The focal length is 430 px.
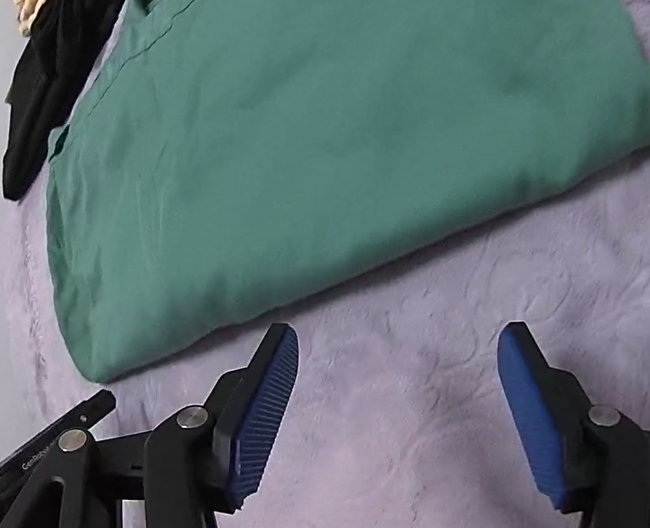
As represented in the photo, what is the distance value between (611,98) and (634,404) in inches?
4.39

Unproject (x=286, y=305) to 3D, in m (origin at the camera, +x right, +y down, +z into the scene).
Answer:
(-0.021, 0.022, 0.230)

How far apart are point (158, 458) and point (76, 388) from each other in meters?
0.512

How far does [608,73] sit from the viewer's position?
0.114 meters

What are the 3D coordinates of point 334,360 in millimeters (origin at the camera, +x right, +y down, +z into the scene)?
(4, 47, 210)

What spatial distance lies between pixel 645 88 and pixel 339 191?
0.420 ft

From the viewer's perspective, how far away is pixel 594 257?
5.34 inches

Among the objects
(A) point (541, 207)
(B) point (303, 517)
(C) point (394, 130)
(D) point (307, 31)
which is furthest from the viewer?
(B) point (303, 517)

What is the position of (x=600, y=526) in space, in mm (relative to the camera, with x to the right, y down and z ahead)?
(38, 41, 46)

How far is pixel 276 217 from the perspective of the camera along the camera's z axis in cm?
19.7

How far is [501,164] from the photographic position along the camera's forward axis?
147 mm

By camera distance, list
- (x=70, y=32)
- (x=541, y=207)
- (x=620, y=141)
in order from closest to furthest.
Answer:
(x=620, y=141), (x=541, y=207), (x=70, y=32)

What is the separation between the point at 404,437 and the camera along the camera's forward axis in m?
0.185

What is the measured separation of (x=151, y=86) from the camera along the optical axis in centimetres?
28.3

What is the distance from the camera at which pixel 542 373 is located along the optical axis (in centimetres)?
8.9

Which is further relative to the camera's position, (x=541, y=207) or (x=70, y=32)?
(x=70, y=32)

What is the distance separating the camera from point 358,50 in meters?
0.181

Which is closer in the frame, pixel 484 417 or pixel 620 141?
pixel 620 141

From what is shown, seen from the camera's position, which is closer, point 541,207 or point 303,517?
point 541,207

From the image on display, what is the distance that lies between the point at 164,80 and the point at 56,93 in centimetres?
30.7

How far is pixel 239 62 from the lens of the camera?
8.88 inches

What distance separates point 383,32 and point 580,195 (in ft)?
0.371
